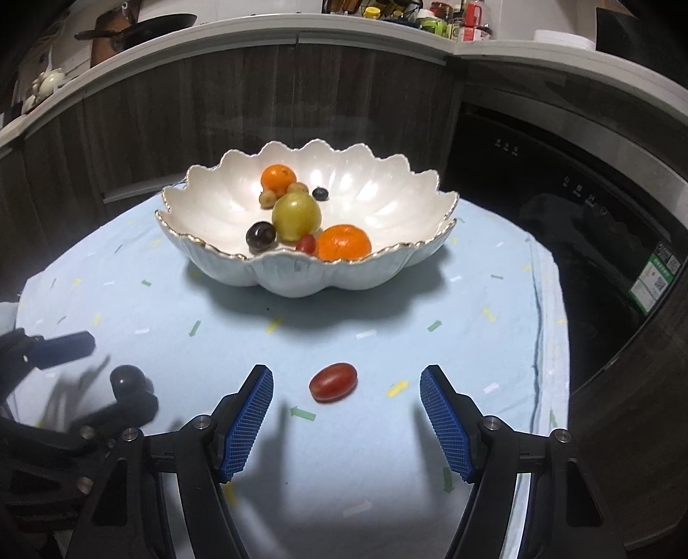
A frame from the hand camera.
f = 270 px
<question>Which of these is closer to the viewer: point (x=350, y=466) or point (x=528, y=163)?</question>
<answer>Point (x=350, y=466)</answer>
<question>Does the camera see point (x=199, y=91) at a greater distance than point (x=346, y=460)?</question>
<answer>Yes</answer>
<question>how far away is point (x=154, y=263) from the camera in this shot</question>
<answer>227 mm</answer>
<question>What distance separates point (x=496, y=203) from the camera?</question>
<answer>468 mm</answer>
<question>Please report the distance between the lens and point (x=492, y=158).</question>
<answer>454 mm</answer>
